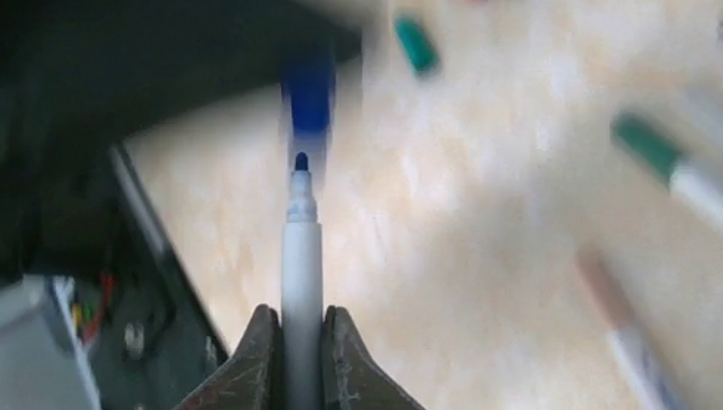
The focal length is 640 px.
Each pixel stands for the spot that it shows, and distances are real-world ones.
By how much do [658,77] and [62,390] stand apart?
1.482 feet

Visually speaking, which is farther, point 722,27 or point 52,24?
point 722,27

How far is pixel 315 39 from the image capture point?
144 mm

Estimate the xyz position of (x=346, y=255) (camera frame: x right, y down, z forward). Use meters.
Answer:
(-0.008, 0.026, 0.325)

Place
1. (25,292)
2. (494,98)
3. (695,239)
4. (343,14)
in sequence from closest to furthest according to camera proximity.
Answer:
(343,14) → (695,239) → (494,98) → (25,292)

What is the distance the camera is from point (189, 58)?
0.132 meters

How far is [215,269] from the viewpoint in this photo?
388mm

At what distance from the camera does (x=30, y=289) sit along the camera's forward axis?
52.8 centimetres

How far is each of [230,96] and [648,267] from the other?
0.168 meters

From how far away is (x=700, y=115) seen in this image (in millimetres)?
234

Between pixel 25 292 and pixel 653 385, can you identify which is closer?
pixel 653 385

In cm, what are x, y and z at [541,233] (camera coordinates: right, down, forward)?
(7.3, 1.2, 26.4)

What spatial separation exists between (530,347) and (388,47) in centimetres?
16.2

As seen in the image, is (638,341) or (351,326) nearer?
(351,326)

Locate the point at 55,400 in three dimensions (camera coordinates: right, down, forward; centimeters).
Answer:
(-24.0, 15.3, 47.8)

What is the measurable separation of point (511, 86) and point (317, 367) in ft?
0.643

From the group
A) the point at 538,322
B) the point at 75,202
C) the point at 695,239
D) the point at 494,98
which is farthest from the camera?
the point at 75,202

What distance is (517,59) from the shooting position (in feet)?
0.924

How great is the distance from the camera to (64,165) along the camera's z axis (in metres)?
0.148

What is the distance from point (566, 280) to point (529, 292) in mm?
16

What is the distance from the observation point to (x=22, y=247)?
39.2 centimetres

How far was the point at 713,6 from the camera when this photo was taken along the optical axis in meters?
0.236

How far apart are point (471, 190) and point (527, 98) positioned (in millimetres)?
46
